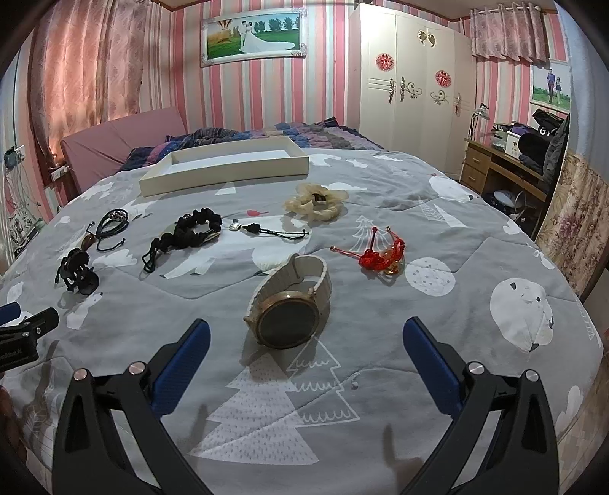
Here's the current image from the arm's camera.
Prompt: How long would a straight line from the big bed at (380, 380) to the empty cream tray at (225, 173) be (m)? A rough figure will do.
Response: 0.39m

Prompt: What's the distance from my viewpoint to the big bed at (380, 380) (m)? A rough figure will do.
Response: 0.13m

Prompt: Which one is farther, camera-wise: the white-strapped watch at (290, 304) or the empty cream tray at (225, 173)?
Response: the empty cream tray

